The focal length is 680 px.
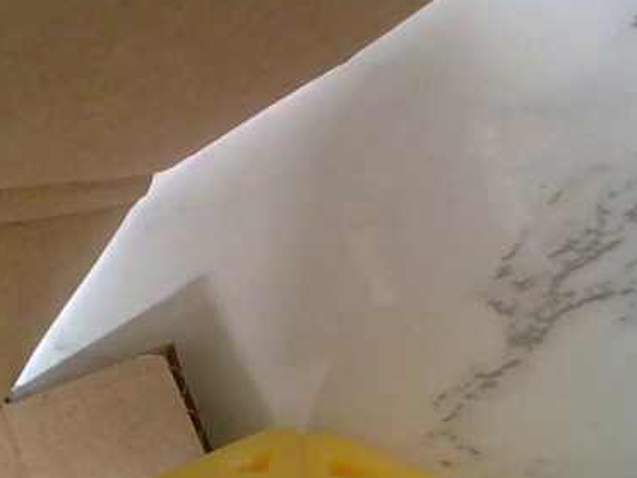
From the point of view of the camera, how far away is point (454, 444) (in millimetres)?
86

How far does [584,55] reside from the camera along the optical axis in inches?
2.86

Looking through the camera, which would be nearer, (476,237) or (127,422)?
(476,237)

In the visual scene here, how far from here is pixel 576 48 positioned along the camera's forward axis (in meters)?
0.073

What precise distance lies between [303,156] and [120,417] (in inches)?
2.12

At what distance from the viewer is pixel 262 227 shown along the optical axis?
0.307 feet

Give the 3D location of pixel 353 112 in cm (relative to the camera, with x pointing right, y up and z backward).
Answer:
(0.4, 1.6, -8.5)

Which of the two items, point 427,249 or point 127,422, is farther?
point 127,422

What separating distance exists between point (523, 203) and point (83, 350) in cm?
7.6

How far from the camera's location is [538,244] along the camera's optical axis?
0.078 metres

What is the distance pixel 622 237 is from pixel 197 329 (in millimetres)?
60

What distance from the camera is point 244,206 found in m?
0.095

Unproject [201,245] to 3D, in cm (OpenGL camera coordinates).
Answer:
(-1.7, -0.1, -9.9)

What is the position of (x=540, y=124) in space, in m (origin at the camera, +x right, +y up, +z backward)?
(0.025, 0.013, -0.076)

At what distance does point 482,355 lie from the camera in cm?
8.3

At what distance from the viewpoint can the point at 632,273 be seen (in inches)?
2.92

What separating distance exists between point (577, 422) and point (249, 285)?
4.6 centimetres

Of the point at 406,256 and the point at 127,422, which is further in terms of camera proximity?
the point at 127,422

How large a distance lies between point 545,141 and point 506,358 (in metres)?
0.026

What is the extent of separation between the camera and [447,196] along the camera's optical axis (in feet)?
0.268

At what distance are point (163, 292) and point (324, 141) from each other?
0.118ft
